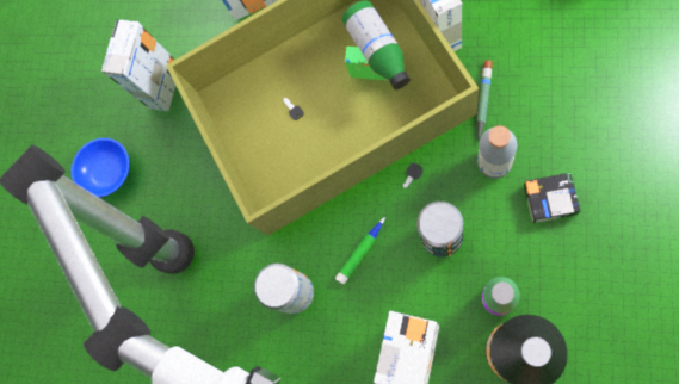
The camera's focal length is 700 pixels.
The z-distance from the camera to the marker at (358, 254) is 112 cm.
Of the bottle at (528, 352) and the box at (140, 64), the camera is closer to the bottle.
distance from the marker at (358, 254) to the bottle at (528, 352) is roughly 40 cm
